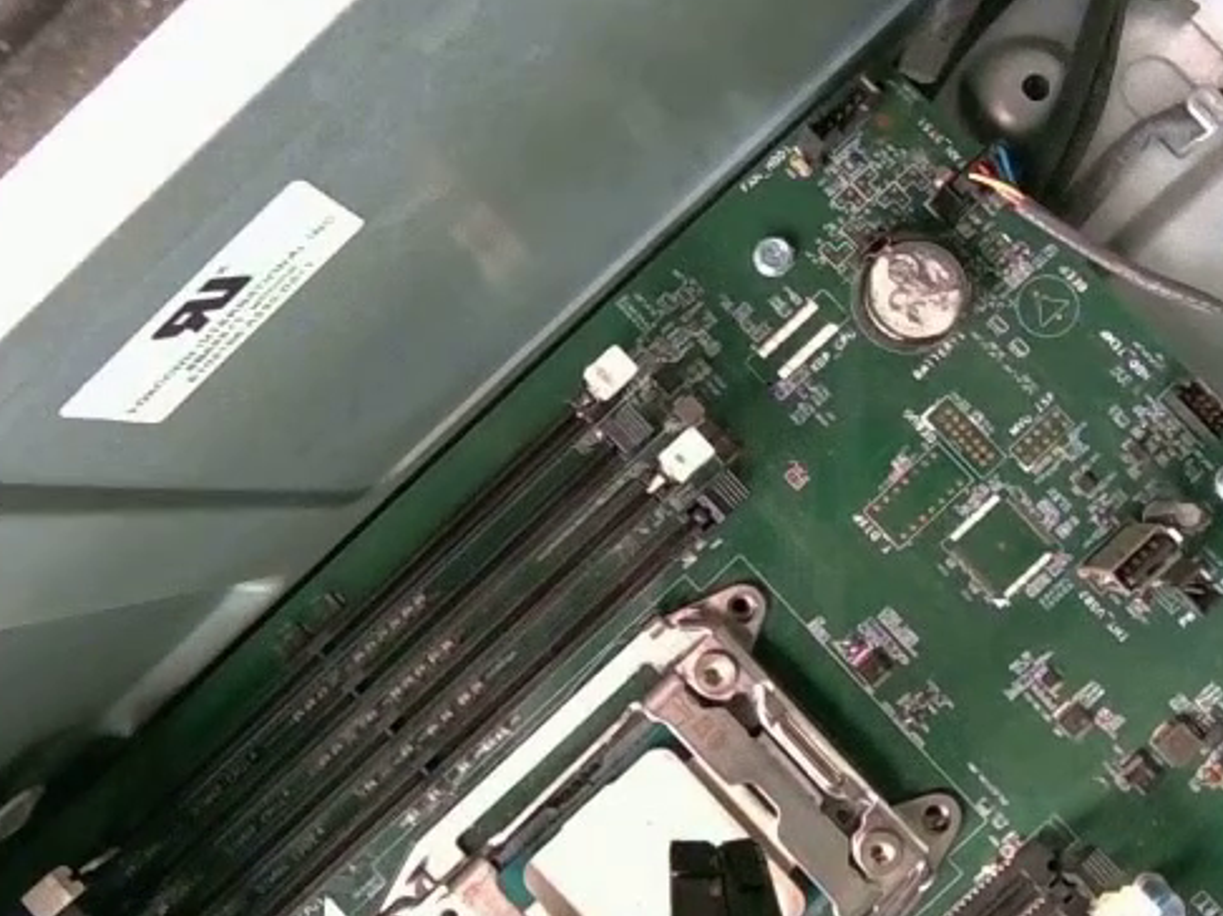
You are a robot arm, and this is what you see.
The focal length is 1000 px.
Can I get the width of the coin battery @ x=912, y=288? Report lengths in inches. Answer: roughly 0.8 inches
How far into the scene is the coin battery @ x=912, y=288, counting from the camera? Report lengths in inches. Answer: roughly 7.6 inches
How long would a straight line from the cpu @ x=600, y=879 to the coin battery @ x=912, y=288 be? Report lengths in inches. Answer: roughly 5.0 inches
